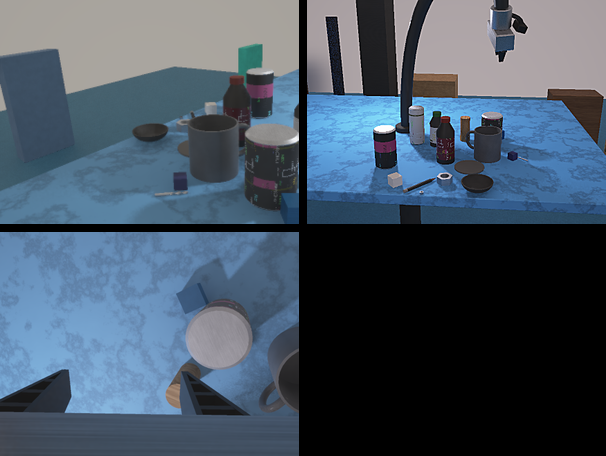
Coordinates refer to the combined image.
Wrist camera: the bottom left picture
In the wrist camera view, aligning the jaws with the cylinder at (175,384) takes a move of 4.5 cm to the right and 11.3 cm down.
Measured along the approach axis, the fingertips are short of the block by 26.1 cm.
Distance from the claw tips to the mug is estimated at 33.6 cm.
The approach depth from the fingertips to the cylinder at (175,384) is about 20.1 cm.
